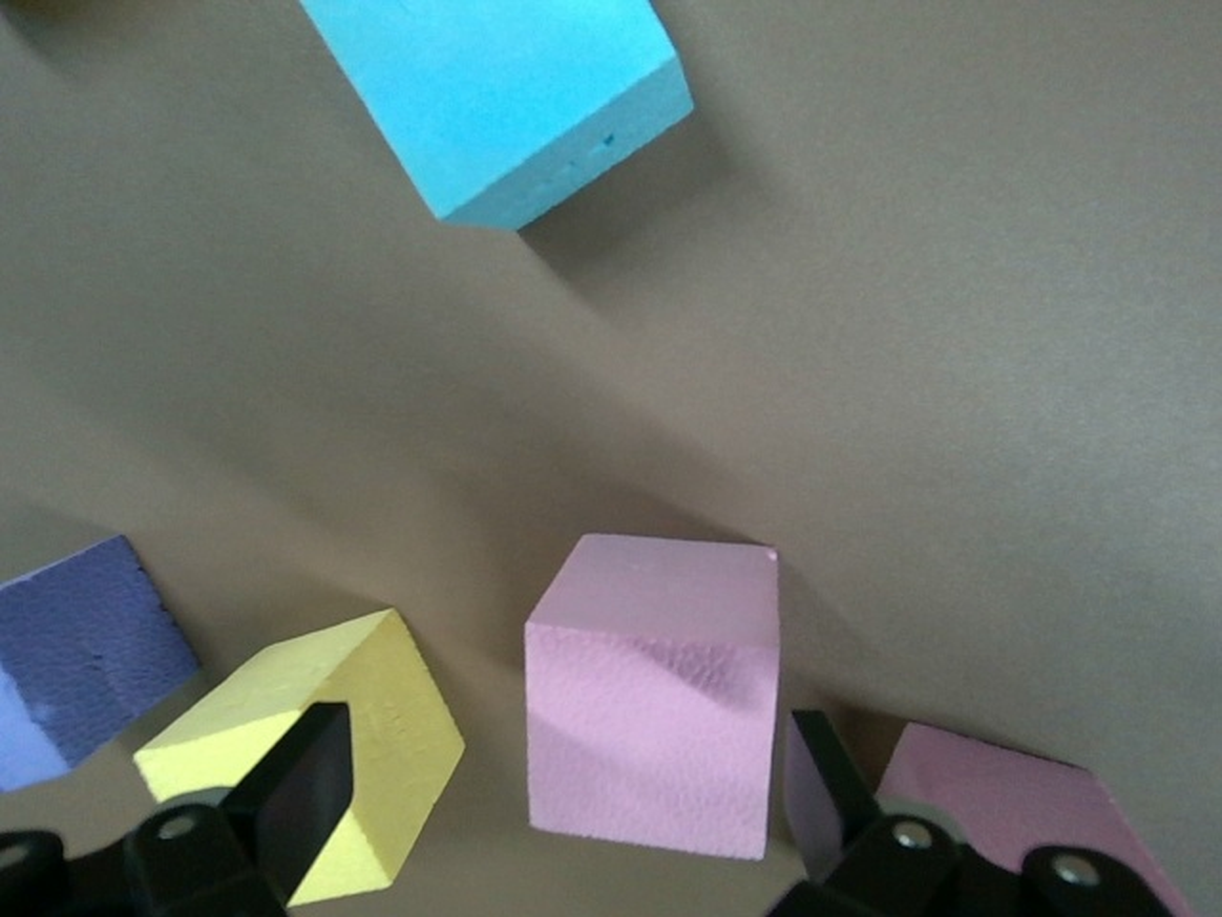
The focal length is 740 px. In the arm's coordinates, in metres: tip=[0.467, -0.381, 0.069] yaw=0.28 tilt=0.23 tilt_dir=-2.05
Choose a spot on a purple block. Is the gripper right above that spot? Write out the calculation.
Purple block: pixel (96, 654)
Going straight down, the gripper lands at: (581, 715)
Error right in the image ≈ -0.170 m
Error up in the image ≈ -0.015 m (measured in the arm's xy plane; from this camera angle, the point appears above the landing spot)
Image right, in the arm's axes = (cos(yaw), sin(yaw)) = (cos(0.28), sin(0.28)) = (0.961, 0.276)
Image up, in the arm's axes = (-sin(yaw), cos(yaw)) = (-0.276, 0.961)
Move = error right · image right + error up · image up = -0.170 · (0.961, 0.276) + (-0.015) · (-0.276, 0.961) = (-0.159, -0.061) m
Goal = tip + move = (0.467, -0.381) + (-0.159, -0.061) = (0.308, -0.442) m
Length of the move = √((-0.159)² + (-0.061)²) = 0.170 m
Lined up (within 0.02 m)? 0.170 ≥ 0.02, so no
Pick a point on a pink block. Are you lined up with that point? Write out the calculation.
Pink block: pixel (652, 635)
Going straight down, the gripper lands at: (581, 715)
Error right in the image ≈ 0.017 m
Error up in the image ≈ 0.021 m
Image right, in the arm's axes = (cos(yaw), sin(yaw)) = (cos(0.28), sin(0.28)) = (0.961, 0.276)
Image up, in the arm's axes = (-sin(yaw), cos(yaw)) = (-0.276, 0.961)
Move = error right · image right + error up · image up = 0.017 · (0.961, 0.276) + 0.021 · (-0.276, 0.961) = (0.011, 0.025) m
Goal = tip + move = (0.467, -0.381) + (0.011, 0.025) = (0.478, -0.356) m
Length of the move = √(0.011² + 0.025²) = 0.027 m
Lined up (within 0.02 m)? 0.027 ≥ 0.02, so no
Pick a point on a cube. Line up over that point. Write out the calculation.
Cube: pixel (503, 104)
Going straight down, the gripper lands at: (581, 715)
Error right in the image ≈ -0.013 m
Error up in the image ≈ 0.135 m
Image right, in the arm's axes = (cos(yaw), sin(yaw)) = (cos(0.28), sin(0.28)) = (0.961, 0.276)
Image up, in the arm's axes = (-sin(yaw), cos(yaw)) = (-0.276, 0.961)
Move = error right · image right + error up · image up = -0.013 · (0.961, 0.276) + 0.135 · (-0.276, 0.961) = (-0.050, 0.126) m
Goal = tip + move = (0.467, -0.381) + (-0.050, 0.126) = (0.417, -0.255) m
Length of the move = √((-0.050)² + 0.126²) = 0.136 m
Lined up before the move (within 0.02 m)? 0.136 ≥ 0.02, so no
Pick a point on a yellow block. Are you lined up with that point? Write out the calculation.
Yellow block: pixel (363, 663)
Going straight down, the gripper lands at: (581, 715)
Error right in the image ≈ -0.077 m
Error up in the image ≈ -0.013 m (measured in the arm's xy plane; from this camera angle, the point appears above the landing spot)
Image right, in the arm's axes = (cos(yaw), sin(yaw)) = (cos(0.28), sin(0.28)) = (0.961, 0.276)
Image up, in the arm's axes = (-sin(yaw), cos(yaw)) = (-0.276, 0.961)
Move = error right · image right + error up · image up = -0.077 · (0.961, 0.276) + (-0.013) · (-0.276, 0.961) = (-0.070, -0.034) m
Goal = tip + move = (0.467, -0.381) + (-0.070, -0.034) = (0.397, -0.415) m
Length of the move = √((-0.070)² + (-0.034)²) = 0.078 m
Lined up (within 0.02 m)? 0.078 ≥ 0.02, so no
